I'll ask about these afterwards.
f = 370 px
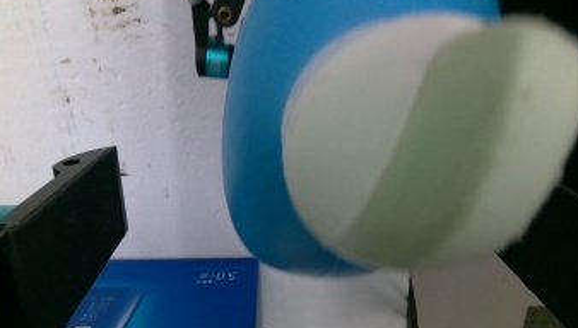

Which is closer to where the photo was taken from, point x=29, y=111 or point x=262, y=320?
Point x=29, y=111
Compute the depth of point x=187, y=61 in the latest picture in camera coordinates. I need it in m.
0.291 m
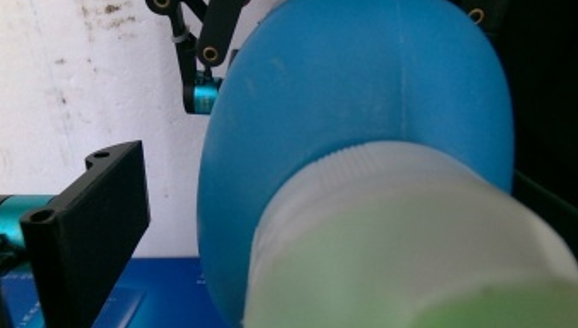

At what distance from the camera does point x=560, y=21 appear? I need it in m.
0.308 m
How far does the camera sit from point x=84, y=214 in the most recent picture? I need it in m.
0.076 m
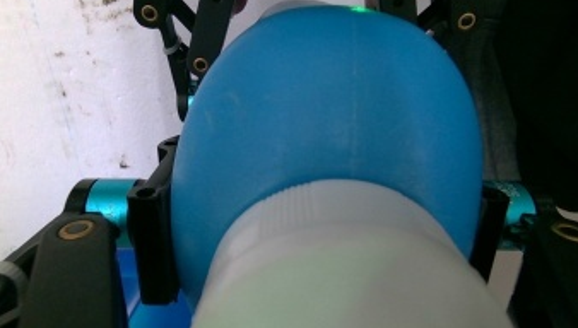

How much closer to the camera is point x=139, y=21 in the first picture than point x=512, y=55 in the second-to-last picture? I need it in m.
0.065 m
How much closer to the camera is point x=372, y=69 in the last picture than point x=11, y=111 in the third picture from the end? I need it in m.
0.211 m
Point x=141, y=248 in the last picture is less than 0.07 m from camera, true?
Nope
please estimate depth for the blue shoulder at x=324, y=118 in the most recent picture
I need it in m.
0.083 m
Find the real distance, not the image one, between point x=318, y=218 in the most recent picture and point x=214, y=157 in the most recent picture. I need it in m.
0.032 m
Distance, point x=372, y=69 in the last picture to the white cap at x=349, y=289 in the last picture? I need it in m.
0.051 m
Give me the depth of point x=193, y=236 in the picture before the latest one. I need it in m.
0.339 m
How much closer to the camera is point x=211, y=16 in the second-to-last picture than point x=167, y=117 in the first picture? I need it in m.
0.188 m
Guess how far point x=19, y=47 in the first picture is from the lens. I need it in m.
0.281 m
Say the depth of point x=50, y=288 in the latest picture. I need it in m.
0.065 m
